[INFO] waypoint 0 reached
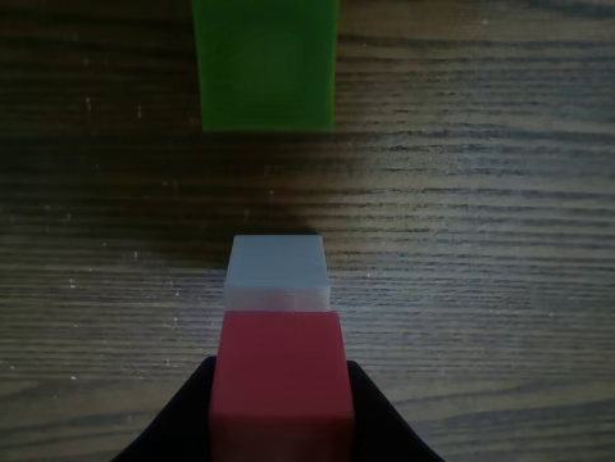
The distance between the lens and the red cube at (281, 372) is 0.078 meters.
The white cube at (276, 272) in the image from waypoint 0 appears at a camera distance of 0.101 meters.
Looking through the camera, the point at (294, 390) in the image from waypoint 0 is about 0.075 meters away.
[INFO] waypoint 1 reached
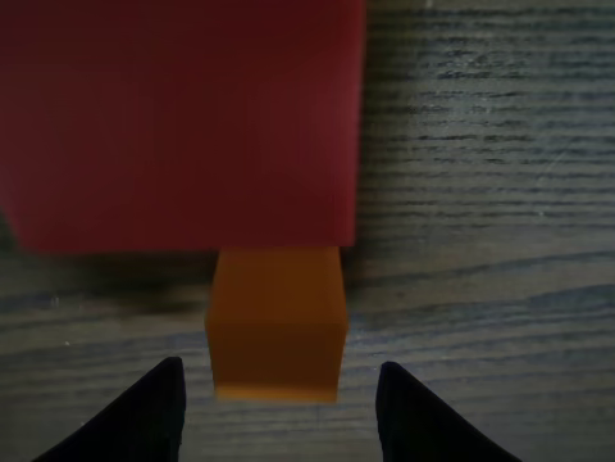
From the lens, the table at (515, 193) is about 0.090 meters away.
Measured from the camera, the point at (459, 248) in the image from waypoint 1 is 0.098 meters away.
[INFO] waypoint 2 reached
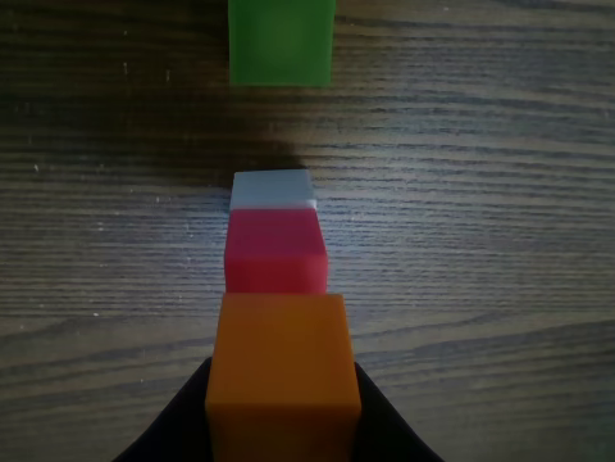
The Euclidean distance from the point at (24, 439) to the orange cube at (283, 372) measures 0.201 meters.
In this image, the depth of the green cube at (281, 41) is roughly 0.101 meters.
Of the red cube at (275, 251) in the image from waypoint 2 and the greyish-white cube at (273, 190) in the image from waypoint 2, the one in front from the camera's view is the red cube.
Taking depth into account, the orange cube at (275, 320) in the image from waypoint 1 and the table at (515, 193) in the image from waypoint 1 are 0.057 meters apart.
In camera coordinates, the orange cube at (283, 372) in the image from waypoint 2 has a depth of 0.076 meters.
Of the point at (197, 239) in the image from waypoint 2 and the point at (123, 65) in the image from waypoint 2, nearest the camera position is the point at (123, 65) in the image from waypoint 2.
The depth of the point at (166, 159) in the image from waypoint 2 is 0.139 meters.
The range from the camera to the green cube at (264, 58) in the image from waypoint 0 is 0.075 meters.
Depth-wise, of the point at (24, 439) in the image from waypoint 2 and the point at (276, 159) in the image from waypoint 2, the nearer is the point at (276, 159) in the image from waypoint 2.
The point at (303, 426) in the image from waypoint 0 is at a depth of 0.071 meters.
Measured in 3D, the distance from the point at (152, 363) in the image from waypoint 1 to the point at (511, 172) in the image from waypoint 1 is 0.107 meters.
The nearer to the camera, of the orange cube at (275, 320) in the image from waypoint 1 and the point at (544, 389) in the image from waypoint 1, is the orange cube at (275, 320) in the image from waypoint 1.
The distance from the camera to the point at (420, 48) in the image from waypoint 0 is 0.102 meters.
